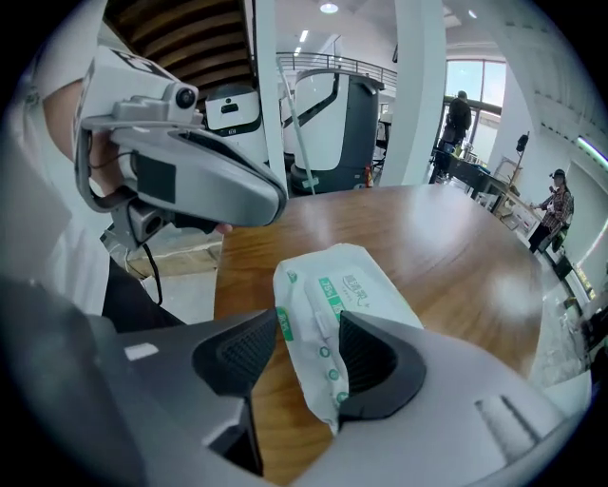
For this image, determine the depth of the spot at pixel (422, 142). Answer in a sentence.
The spot at pixel (422, 142) has a depth from the camera of 25 in.

Calculate the distance from the spot at pixel (422, 142) to the spot at pixel (224, 126). Answer in a sentence.
The Euclidean distance from the spot at pixel (422, 142) to the spot at pixel (224, 126) measures 64 in.

how far away is the spot at pixel (308, 146) from the spot at pixel (284, 123)
Answer in a sentence.
The distance separating the spot at pixel (284, 123) and the spot at pixel (308, 146) is roughly 38 in.

what is distance of the spot at pixel (350, 176) to the camera
Answer in a sentence.
The spot at pixel (350, 176) lies at roughly 46 in from the camera.

Order the spot at pixel (224, 126) and the spot at pixel (218, 282) by distance to the camera: which is closest? Answer in a sentence.
Looking at the spot at pixel (224, 126) and the spot at pixel (218, 282), what sits nearer the lens is the spot at pixel (218, 282).

How far off is the spot at pixel (284, 123) from whoever took this picture? Answer in a sentence.
The photo places the spot at pixel (284, 123) at a depth of 61 in.

Taking the spot at pixel (339, 121) as the reference, how far behind it is the spot at pixel (308, 146) in depth? Answer in a sentence.
Taking the spot at pixel (339, 121) as the reference, the spot at pixel (308, 146) is farther away by 6 in.

